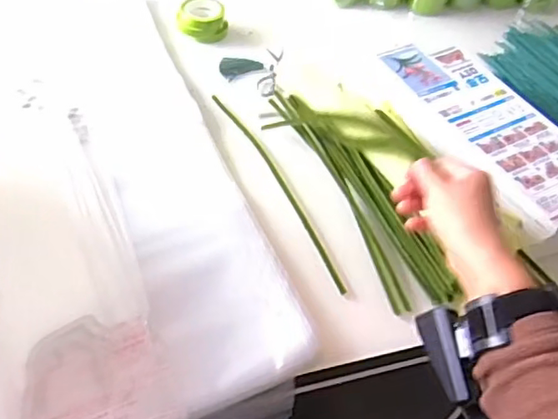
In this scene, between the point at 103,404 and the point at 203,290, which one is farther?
the point at 203,290

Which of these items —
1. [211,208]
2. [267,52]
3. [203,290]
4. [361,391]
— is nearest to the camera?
[203,290]

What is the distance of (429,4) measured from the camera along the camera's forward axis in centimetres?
89.7

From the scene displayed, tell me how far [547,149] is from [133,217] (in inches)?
17.34

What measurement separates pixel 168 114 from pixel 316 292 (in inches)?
11.00

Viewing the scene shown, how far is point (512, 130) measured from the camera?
65.0 centimetres

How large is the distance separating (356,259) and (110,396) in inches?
10.34

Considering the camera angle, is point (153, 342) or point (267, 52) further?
point (267, 52)

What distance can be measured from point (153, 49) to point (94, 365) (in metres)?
0.45

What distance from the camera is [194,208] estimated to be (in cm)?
59.1

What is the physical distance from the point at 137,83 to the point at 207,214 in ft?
0.74

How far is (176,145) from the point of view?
64.7 cm

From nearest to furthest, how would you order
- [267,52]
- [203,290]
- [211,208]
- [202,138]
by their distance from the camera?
[203,290] < [211,208] < [202,138] < [267,52]

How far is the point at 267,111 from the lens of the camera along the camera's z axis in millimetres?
695

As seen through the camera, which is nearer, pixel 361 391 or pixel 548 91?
pixel 548 91

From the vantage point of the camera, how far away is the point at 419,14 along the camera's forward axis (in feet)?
2.96

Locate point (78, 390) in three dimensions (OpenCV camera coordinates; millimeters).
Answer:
(-160, 144, 463)

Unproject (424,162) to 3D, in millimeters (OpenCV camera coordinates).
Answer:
(127, -41, 518)

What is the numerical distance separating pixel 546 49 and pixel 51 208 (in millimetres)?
697

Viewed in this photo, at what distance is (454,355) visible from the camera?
44.4 cm

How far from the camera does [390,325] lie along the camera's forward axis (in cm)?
53.1

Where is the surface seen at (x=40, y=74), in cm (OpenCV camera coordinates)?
(-29.1, -16.4, 69.1)

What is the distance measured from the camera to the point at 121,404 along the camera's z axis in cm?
46.2
